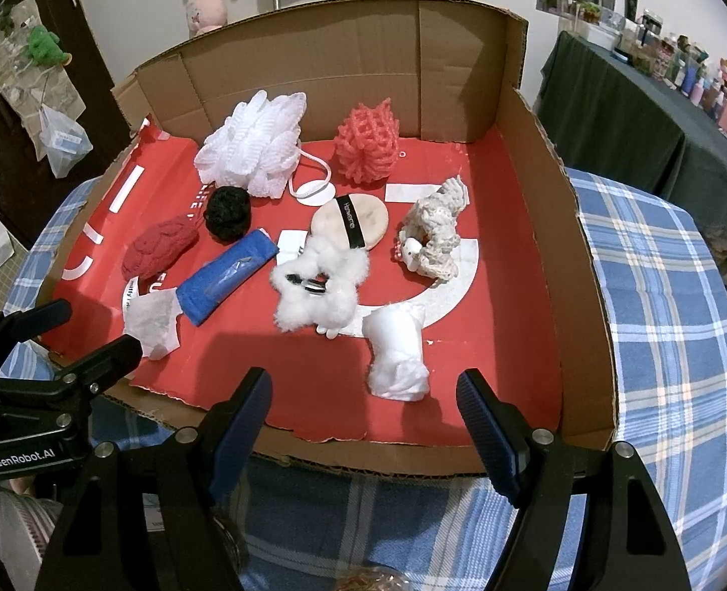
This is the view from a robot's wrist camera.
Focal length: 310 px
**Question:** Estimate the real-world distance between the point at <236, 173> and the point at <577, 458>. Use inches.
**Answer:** It comes to 9.7 in.

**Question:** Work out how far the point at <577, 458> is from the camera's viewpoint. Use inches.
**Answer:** Somewhere near 2.4 in.

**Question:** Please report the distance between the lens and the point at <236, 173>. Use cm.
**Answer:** About 20.1 cm from the camera.

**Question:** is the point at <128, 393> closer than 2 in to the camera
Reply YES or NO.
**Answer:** NO.

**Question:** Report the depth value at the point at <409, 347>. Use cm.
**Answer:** 14.8 cm.

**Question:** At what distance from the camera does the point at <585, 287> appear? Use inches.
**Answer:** That's 4.1 in.

